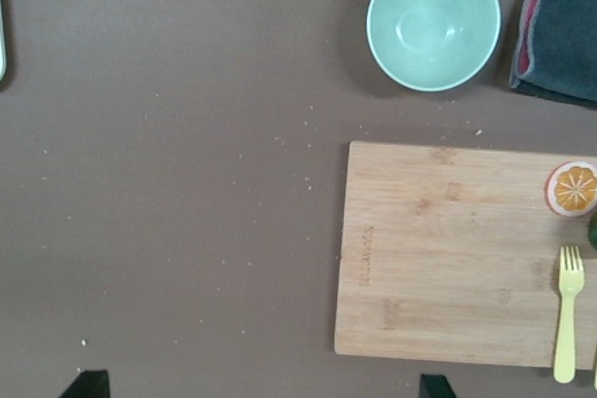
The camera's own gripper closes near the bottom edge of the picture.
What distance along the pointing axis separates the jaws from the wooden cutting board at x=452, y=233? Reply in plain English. Ignoring sideways offset, the wooden cutting board at x=452, y=233 is ahead of the fingertips along the gripper's axis by 38.6cm.
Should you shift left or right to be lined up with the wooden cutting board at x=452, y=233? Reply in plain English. Relative to the gripper, the wooden cutting board at x=452, y=233 is on the right.
